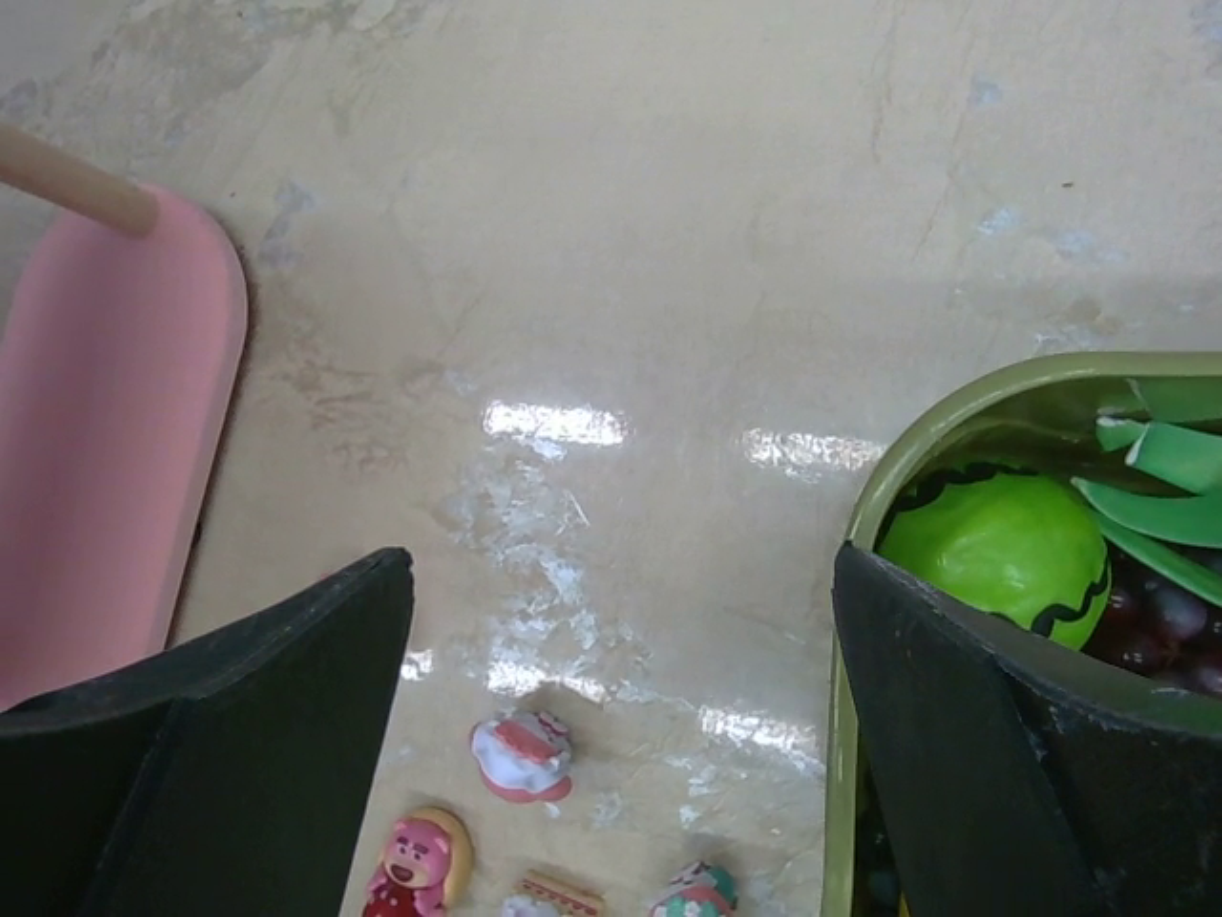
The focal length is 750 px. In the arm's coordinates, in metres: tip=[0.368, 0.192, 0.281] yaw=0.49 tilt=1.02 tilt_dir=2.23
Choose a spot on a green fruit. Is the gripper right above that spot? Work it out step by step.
Green fruit: pixel (999, 535)
Spot straight below the gripper: (751, 561)
Error right in the image ≈ 0.096 m
Error up in the image ≈ 0.009 m
Image right, in the arm's axes = (cos(yaw), sin(yaw)) = (cos(0.49), sin(0.49)) = (0.882, 0.471)
Image up, in the arm's axes = (-sin(yaw), cos(yaw)) = (-0.471, 0.882)
Move = error right · image right + error up · image up = 0.096 · (0.882, 0.471) + 0.009 · (-0.471, 0.882) = (0.080, 0.053) m
Goal = tip + move = (0.368, 0.192) + (0.080, 0.053) = (0.448, 0.245) m
Length of the move = √(0.080² + 0.053²) = 0.096 m
Lined up (within 0.02 m)? 0.096 ≥ 0.02, so no
